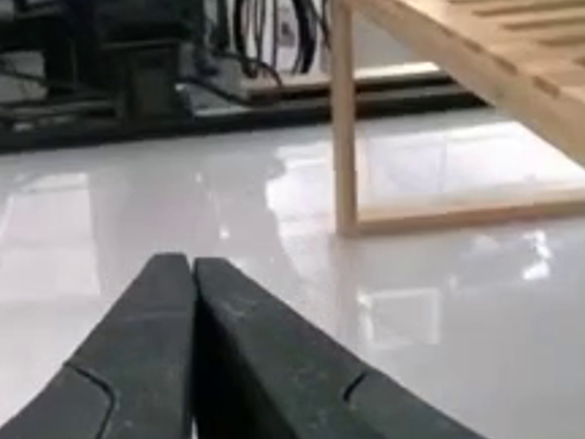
Along the viewing direction, how far away is the spot at (x=115, y=182)?
A: 40.1 centimetres B: 66.8 centimetres
Answer:
B
What's the depth of the spot at (x=169, y=79) in this frame?
A: 74.4 centimetres B: 112.3 centimetres C: 49.2 centimetres D: 169.7 centimetres
Answer:
A
Report the depth value at the spot at (x=14, y=348).
A: 25.4 centimetres B: 14.2 centimetres C: 45.4 centimetres
Answer:
C
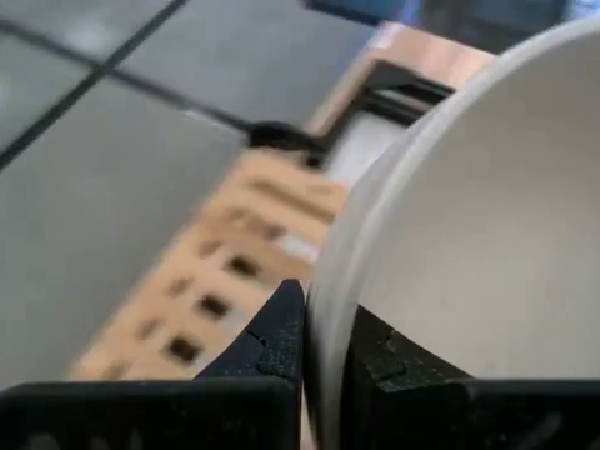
Along the viewing direction, how far away is the spot at (x=410, y=313)?
A: 21.7 centimetres B: 12.3 centimetres
Answer:
B
What's the depth of the spot at (x=268, y=234) in this frame?
A: 12.2 centimetres B: 23.9 centimetres
Answer:
B
Report the depth value at the spot at (x=488, y=351).
A: 3.5 centimetres B: 6.9 centimetres C: 13.4 centimetres
Answer:
C
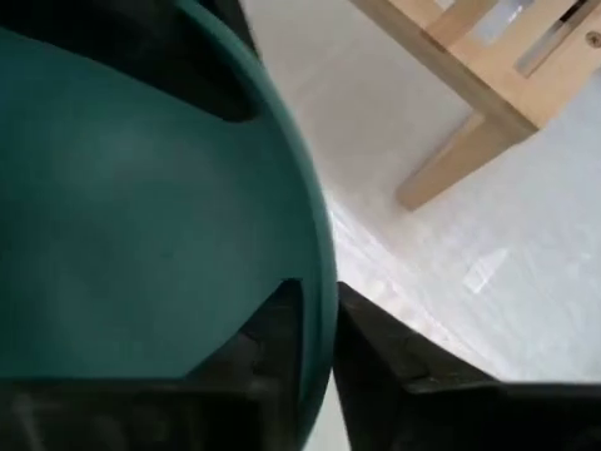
Along the viewing direction, how far away is the spot at (x=287, y=375)?
A: 6.5 centimetres B: 3.4 centimetres
Answer:
A
What's the depth of the spot at (x=287, y=237) in this frame?
A: 24.7 centimetres B: 6.3 centimetres C: 12.4 centimetres
Answer:
C
Report the depth value at the spot at (x=122, y=117).
A: 25.0 centimetres B: 13.3 centimetres
Answer:
B
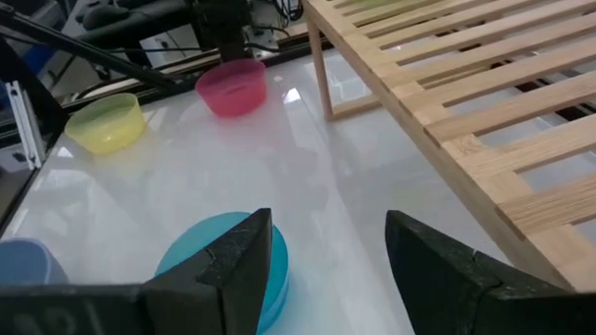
Along the viewing direction, how far away is the spot at (x=173, y=219)?
A: 399.8 centimetres B: 38.5 centimetres C: 83.9 centimetres D: 183.2 centimetres
Answer:
B
What's the depth of the spot at (x=195, y=6) in this frame?
A: 21.6 centimetres B: 34.0 centimetres C: 13.8 centimetres D: 53.5 centimetres
Answer:
D
Report the depth value at the spot at (x=150, y=38).
A: 51.8 centimetres B: 85.0 centimetres
Answer:
B
